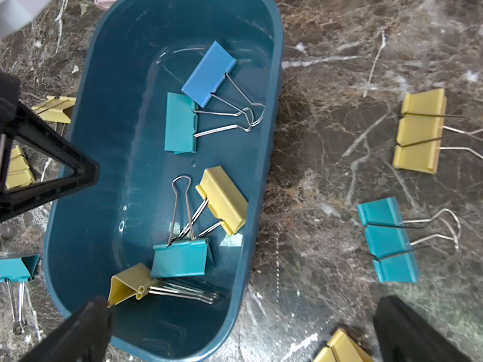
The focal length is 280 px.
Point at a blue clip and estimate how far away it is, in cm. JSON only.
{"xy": [218, 63], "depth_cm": 24.7}
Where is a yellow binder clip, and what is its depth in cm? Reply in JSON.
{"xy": [421, 124], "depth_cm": 18.8}
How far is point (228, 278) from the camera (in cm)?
22.9
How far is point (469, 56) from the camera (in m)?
0.198
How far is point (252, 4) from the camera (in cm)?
20.2
